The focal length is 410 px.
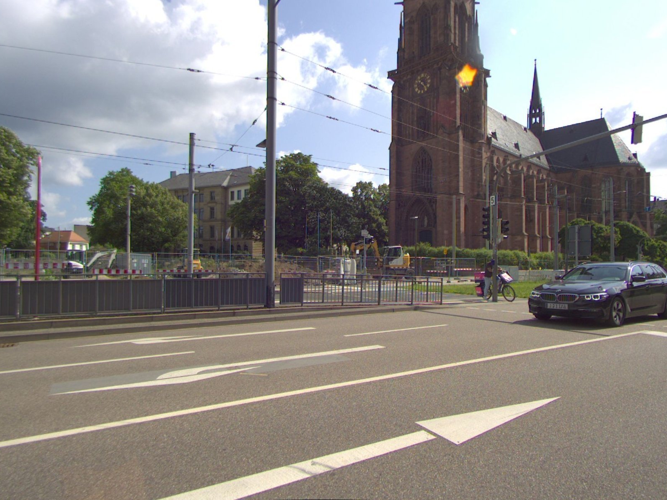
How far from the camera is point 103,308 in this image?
9.27 m

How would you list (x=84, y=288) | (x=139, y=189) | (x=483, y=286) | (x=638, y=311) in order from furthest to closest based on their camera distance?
(x=139, y=189) > (x=483, y=286) > (x=638, y=311) > (x=84, y=288)

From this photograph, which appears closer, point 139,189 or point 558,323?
point 558,323

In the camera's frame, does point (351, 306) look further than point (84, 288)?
Yes

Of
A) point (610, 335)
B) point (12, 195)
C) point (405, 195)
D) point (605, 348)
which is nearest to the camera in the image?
point (605, 348)

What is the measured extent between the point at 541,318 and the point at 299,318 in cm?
601

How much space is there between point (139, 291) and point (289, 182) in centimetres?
5994

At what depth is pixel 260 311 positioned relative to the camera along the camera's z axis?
1098cm

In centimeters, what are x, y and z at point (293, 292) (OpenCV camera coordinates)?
(-116, 119, 1183)

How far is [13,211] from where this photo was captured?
168ft

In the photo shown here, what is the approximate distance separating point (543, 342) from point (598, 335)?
4.57ft

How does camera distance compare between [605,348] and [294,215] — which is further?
[294,215]

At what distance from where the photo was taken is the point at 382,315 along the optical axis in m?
11.1

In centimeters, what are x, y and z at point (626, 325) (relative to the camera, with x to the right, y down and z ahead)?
(633, 157, 902)

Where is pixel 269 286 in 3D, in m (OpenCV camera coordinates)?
(-1.79, 0.98, 11.42)

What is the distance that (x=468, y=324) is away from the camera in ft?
30.7

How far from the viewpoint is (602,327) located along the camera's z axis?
8.71 m

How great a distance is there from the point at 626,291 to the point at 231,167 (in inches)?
696

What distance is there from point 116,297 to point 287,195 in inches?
2206

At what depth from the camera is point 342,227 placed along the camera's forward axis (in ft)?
198

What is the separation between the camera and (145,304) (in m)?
9.74

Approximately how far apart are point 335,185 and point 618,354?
186 feet

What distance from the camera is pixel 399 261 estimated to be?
39.2m
